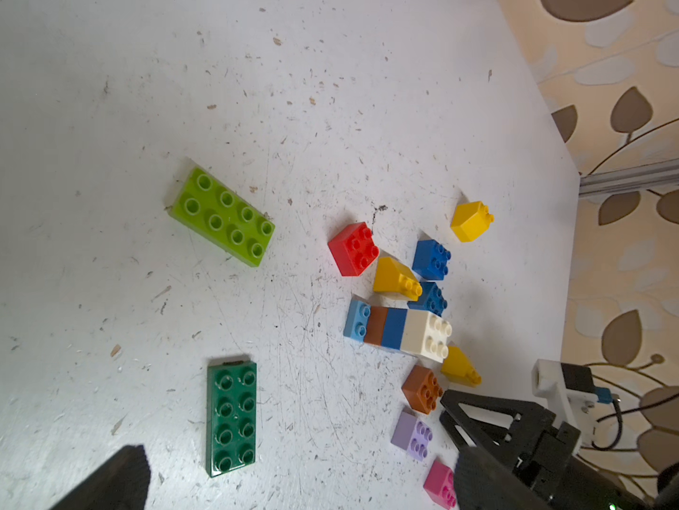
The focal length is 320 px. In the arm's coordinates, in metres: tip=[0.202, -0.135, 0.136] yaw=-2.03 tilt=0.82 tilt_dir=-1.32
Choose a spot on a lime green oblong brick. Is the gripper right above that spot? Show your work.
Lime green oblong brick: at (209, 207)
Where the gripper would land: (171, 377)
Error right in the picture ~ 0.018 m
Error up in the picture ~ 0.097 m
Picture right, in the arm's axes = (cos(yaw), sin(yaw)) = (cos(-2.03), sin(-2.03)) = (-0.443, -0.896)
Picture up, in the arm's axes = (-sin(yaw), cos(yaw)) = (0.896, -0.443)
Move = error right * picture right + error up * picture up = 0.018 * (-0.443, -0.896) + 0.097 * (0.896, -0.443) = (0.079, -0.059) m
Target = tip + move = (0.202, -0.135) + (0.079, -0.059) = (0.281, -0.194) m
Length of the move = sqrt(0.079**2 + (-0.059)**2) = 0.099 m
Lined up (within 0.02 m)? 0.099 >= 0.02, so no
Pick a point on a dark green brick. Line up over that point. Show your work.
Dark green brick: at (231, 379)
Where the gripper would land: (171, 377)
Error right in the picture ~ 0.033 m
Error up in the picture ~ -0.003 m
Picture right, in the arm's axes = (cos(yaw), sin(yaw)) = (cos(-2.03), sin(-2.03)) = (-0.443, -0.896)
Picture up, in the arm's axes = (-sin(yaw), cos(yaw)) = (0.896, -0.443)
Move = error right * picture right + error up * picture up = 0.033 * (-0.443, -0.896) + (-0.003) * (0.896, -0.443) = (-0.017, -0.028) m
Target = tip + move = (0.202, -0.135) + (-0.017, -0.028) = (0.185, -0.163) m
Length of the move = sqrt((-0.017)**2 + (-0.028)**2) = 0.033 m
Lined up already (within 0.02 m)? 0.033 >= 0.02, so no
